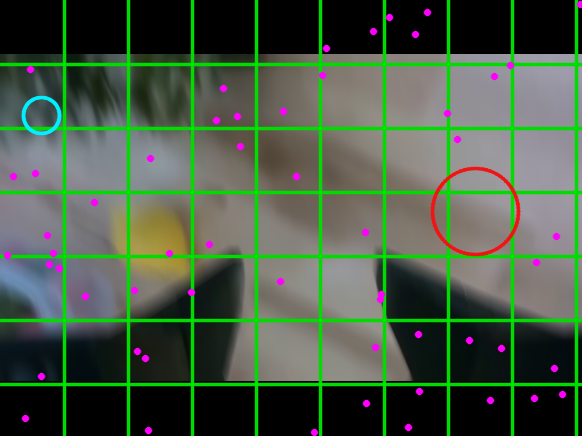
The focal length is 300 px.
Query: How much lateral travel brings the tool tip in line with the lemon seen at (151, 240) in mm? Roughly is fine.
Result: 107 to the left
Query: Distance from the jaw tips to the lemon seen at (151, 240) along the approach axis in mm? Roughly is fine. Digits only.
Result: 89
